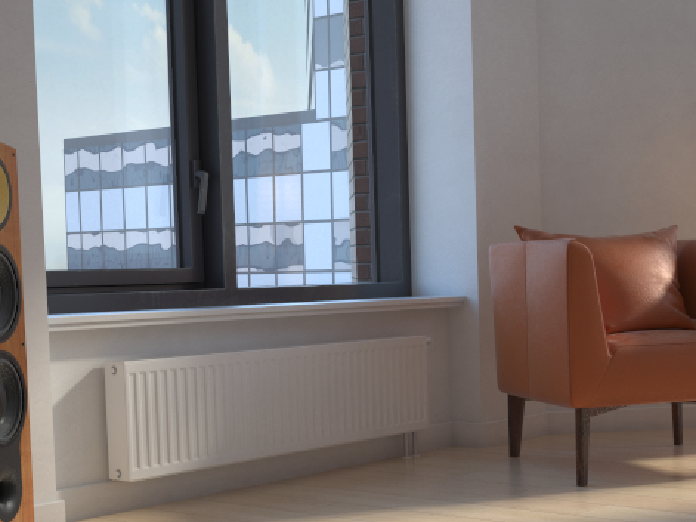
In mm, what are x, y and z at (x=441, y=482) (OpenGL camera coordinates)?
(307, -736, -4314)

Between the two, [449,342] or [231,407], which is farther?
[449,342]

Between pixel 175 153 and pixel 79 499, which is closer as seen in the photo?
pixel 79 499

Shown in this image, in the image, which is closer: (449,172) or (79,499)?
(79,499)

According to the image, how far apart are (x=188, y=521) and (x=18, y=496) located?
86 centimetres

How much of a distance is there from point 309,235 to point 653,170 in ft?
4.96

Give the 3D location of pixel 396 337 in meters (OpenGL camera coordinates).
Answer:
(0.18, -0.28, -4.84)

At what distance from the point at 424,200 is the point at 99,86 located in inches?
57.0

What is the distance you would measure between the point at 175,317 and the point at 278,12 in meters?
1.47

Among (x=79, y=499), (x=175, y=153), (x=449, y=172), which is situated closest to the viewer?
(x=79, y=499)

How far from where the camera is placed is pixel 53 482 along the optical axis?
370 cm

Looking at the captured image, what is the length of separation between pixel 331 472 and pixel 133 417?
3.05ft

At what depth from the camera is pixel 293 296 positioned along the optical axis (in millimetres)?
4877

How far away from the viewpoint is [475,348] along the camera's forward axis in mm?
5152

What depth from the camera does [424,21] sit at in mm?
5305

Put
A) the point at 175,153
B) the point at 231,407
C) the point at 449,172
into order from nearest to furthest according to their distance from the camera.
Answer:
the point at 231,407 → the point at 175,153 → the point at 449,172

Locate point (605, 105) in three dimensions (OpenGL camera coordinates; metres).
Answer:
(1.08, 0.65, -5.49)

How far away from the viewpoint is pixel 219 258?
15.3 feet

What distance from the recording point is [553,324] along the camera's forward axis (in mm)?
4177

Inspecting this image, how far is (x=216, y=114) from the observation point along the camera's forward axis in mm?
4647

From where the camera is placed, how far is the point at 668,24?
5.50m

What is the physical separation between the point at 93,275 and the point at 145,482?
0.70 metres

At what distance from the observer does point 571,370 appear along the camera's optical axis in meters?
4.09
